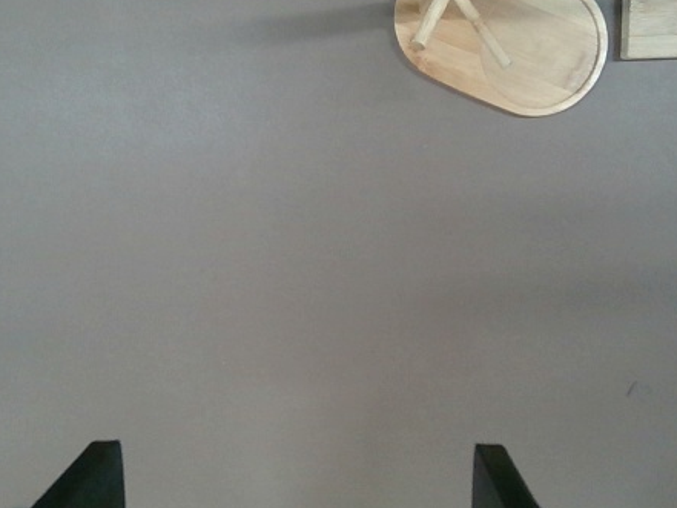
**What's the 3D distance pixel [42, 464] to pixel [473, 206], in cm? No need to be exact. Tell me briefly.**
The Euclidean distance from pixel [42, 464] to pixel [473, 206] measures 58 cm.

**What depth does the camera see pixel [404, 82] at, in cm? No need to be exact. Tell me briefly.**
Seen from the camera, pixel [404, 82] lies at a depth of 61 cm.

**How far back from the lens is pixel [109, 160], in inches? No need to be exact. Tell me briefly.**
Seen from the camera, pixel [109, 160] lies at a depth of 25 in.

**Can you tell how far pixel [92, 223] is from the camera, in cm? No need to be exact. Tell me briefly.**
Pixel [92, 223] appears at a camera distance of 64 cm.

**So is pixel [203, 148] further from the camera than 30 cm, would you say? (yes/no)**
yes

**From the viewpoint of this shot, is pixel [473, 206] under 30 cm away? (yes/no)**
no

